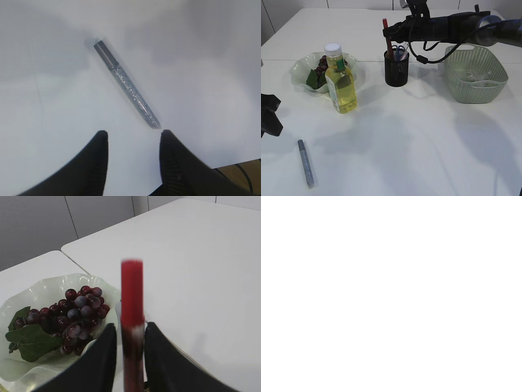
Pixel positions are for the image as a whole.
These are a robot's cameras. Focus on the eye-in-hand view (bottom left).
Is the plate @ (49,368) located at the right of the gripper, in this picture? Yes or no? no
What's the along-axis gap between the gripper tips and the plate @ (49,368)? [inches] 3.6 inches
